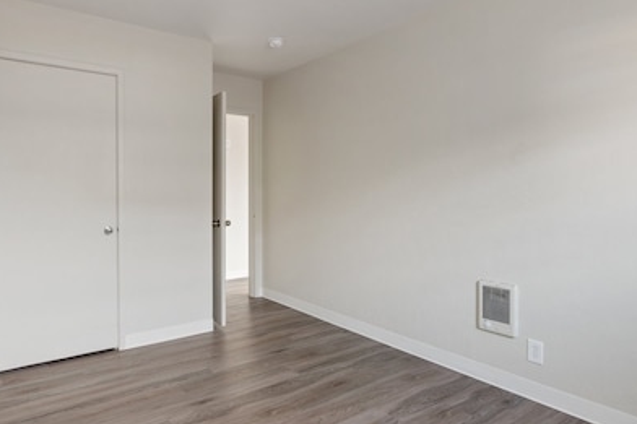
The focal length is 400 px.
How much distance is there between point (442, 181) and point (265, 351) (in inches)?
74.0

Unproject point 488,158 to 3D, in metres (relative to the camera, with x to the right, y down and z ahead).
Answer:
(1.09, -0.36, 2.76)

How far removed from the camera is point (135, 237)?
316 centimetres

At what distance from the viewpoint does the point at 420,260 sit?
3203 millimetres

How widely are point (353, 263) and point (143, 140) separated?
6.97 ft

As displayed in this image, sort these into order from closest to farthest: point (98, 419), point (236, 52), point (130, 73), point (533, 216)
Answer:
point (98, 419) → point (533, 216) → point (130, 73) → point (236, 52)

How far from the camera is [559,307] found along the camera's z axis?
2486 mm

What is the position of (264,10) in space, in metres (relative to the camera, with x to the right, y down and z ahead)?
(-0.42, -1.50, 2.91)

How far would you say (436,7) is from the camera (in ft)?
9.81

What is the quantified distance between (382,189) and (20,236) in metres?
2.77

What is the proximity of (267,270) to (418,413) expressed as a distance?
272 cm

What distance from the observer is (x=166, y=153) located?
10.8 feet

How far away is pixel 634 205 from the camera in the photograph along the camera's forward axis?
2.21 m

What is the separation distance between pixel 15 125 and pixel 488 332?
3502 millimetres

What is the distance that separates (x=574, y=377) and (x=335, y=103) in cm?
275

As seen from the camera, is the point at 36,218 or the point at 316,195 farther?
the point at 316,195

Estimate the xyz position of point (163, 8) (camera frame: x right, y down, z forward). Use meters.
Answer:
(-1.15, -1.49, 2.81)

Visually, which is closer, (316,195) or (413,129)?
(413,129)

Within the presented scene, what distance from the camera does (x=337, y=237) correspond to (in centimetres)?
391

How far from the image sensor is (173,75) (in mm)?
3311

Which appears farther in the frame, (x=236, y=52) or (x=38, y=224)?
(x=236, y=52)

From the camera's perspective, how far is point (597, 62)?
228cm

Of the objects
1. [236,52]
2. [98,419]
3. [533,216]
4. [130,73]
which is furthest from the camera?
[236,52]
